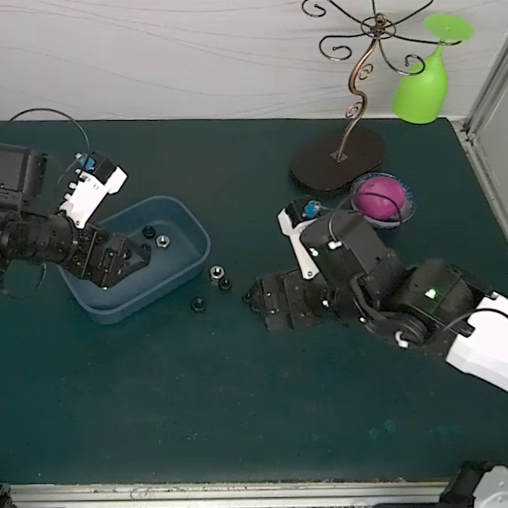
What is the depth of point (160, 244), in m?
1.035
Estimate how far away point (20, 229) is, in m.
0.598
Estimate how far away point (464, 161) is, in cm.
119.0
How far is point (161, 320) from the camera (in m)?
0.967
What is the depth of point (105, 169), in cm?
71.0
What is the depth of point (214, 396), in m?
0.876
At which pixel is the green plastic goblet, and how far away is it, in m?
(418, 99), 0.973 m
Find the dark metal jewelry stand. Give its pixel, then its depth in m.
(329, 167), 1.159 m
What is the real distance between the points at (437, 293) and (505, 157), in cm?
82.3
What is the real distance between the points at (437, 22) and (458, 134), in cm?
39.3
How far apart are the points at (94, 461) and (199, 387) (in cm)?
18.3
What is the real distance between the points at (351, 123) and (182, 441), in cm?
63.6
